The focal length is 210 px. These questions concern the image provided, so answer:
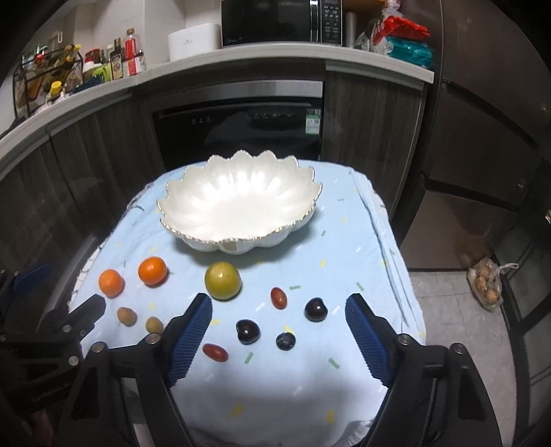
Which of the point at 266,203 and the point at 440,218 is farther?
the point at 440,218

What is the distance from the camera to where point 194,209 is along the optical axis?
38.5 centimetres

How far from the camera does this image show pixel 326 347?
217 mm

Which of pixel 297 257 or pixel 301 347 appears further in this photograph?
pixel 297 257

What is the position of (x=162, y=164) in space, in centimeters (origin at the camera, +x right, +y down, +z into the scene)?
(-45.8, -28.8, 70.0)

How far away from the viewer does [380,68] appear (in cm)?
39.8

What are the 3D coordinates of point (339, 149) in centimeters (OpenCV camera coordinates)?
(18.7, -28.2, 61.7)

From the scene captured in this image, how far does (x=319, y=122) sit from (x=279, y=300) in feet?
1.758

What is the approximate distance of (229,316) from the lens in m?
0.248

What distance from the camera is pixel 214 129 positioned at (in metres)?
0.602

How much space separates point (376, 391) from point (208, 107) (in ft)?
2.508

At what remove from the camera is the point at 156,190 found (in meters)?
0.458

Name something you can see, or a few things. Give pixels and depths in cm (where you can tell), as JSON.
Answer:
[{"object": "white scalloped bowl", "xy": [238, 203], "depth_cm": 41.0}, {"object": "built-in oven", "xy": [238, 127], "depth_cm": 59.6}, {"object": "dark berry", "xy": [285, 341], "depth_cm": 21.6}, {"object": "bag", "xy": [487, 283]}, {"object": "green-yellow fruit", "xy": [223, 280], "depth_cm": 24.7}, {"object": "microwave", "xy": [281, 20]}]

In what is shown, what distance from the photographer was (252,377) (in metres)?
0.193

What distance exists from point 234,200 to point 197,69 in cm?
45.6

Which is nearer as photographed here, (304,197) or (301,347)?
(301,347)

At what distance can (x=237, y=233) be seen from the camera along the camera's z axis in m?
0.348

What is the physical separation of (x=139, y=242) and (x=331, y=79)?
621 millimetres
